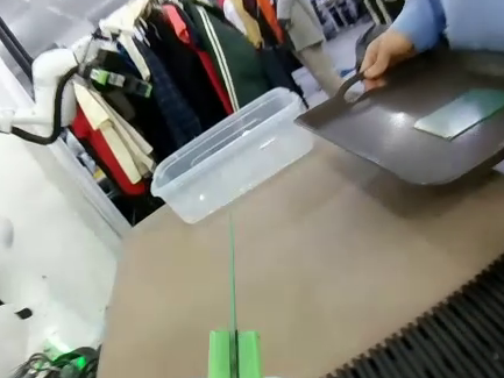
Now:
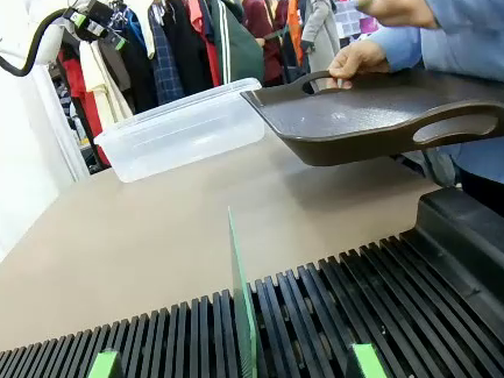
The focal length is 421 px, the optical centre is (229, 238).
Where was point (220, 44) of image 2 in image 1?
[212, 50]
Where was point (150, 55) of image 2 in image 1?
[146, 77]
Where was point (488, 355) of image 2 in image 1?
out of view
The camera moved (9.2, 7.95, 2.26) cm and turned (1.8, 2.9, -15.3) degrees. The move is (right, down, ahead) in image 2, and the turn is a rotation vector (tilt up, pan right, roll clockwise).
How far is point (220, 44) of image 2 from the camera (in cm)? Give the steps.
Same point in image 1: (212, 50)
Lens distortion: too large to triangulate
Estimated depth ~ 173.6 cm
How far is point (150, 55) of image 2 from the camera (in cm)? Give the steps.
Same point in image 1: (146, 77)
Lens distortion: too large to triangulate
Estimated depth ~ 179.1 cm
